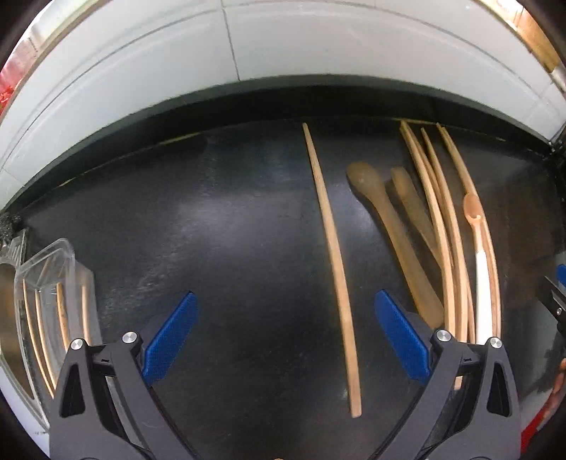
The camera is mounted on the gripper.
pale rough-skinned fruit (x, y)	not visible
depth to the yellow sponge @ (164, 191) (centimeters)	not in view
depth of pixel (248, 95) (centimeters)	15.8
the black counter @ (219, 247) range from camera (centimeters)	15.3
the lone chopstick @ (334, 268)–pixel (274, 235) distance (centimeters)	4.8
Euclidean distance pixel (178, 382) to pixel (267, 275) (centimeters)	11.1
